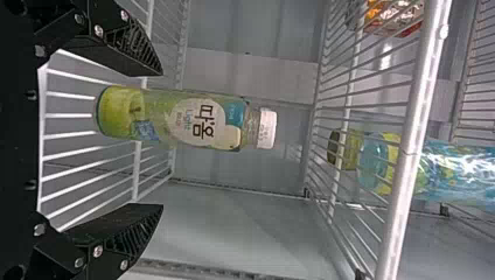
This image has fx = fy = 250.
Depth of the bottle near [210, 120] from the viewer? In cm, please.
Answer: Looks like 24.5 cm.
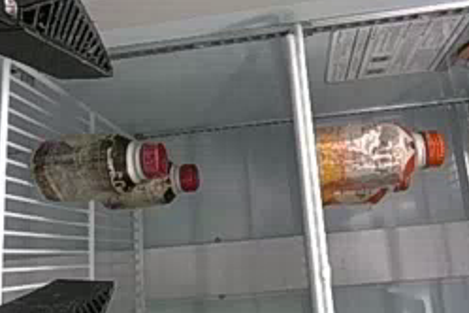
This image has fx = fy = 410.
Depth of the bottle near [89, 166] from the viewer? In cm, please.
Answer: Looks like 40.3 cm.
